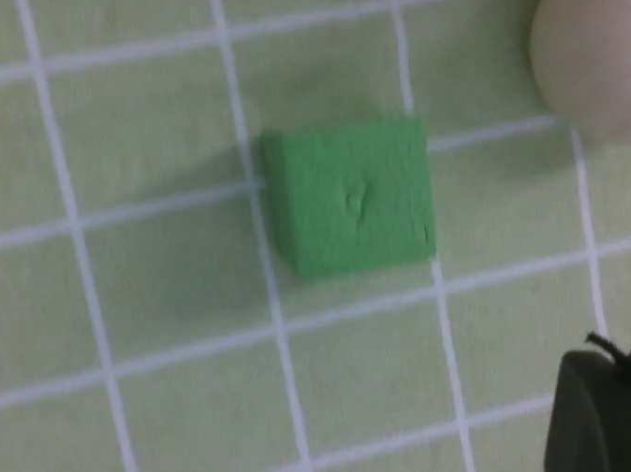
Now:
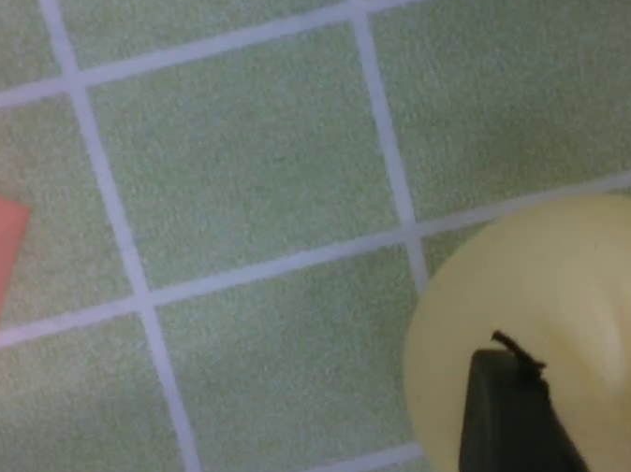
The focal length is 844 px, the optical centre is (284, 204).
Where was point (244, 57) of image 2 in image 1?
out of view
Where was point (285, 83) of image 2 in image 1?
out of view
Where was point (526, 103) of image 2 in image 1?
out of view
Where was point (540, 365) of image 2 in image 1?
on the gripper
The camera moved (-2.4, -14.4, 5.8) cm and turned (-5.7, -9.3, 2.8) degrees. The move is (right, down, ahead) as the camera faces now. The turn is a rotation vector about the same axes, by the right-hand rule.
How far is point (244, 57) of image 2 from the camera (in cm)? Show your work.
Match in image 1: out of view, so can't triangulate
Depth by eye ≈ 14.0 cm
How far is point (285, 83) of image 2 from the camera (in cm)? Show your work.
Match in image 1: out of view, so can't triangulate
Depth by eye ≈ 14.1 cm
